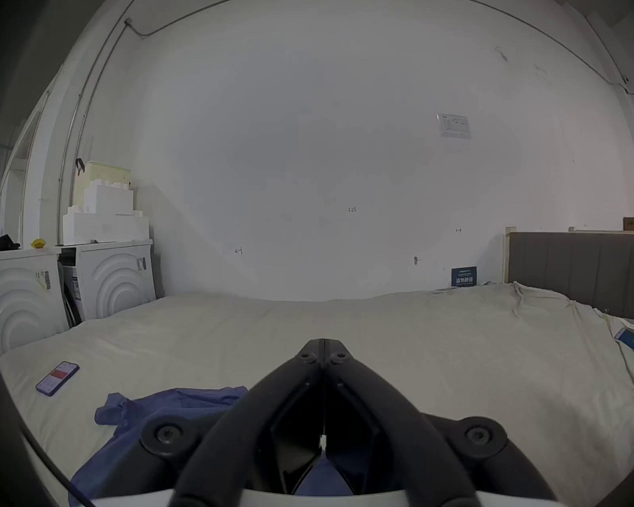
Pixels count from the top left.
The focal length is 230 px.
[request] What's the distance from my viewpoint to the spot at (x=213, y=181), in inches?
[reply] Looks like 48.4 in.
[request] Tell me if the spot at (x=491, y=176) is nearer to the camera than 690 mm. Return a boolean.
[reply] False
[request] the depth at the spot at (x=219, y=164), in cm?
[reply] The camera is 121.7 cm from the spot at (x=219, y=164).
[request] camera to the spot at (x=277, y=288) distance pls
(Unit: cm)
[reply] Somewhere near 123.5 cm.
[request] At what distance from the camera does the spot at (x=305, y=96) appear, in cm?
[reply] It's roughly 112.7 cm from the lens.
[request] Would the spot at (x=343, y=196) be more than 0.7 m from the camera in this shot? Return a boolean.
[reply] True
